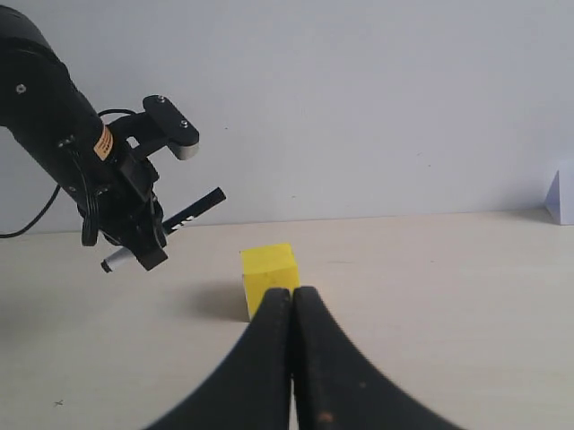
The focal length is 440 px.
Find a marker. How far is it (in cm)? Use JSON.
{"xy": [184, 219], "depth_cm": 43.4}
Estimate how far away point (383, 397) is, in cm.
6.8
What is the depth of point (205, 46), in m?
0.64
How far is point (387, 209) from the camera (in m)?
0.70
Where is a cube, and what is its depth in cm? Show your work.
Location: (266, 274)
Edges: (244, 284), (299, 275)
Apparent size = √((299 − 244)² + (284 − 275)²) = 56 px
Physical size ≈ 5.6 cm
Depth = focal length × physical size / apparent size = 440 × 5.6 / 56 = 44.0 cm
